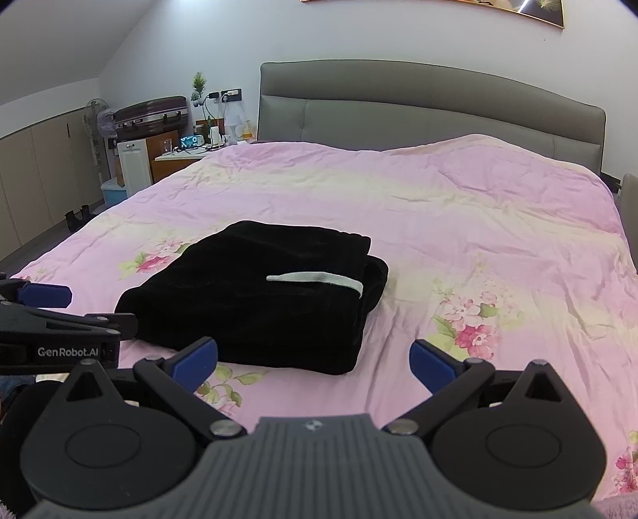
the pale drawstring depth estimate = 39.2 centimetres
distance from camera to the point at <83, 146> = 225.1 centimetres
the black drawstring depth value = Not visible
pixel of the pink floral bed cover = <439, 223>
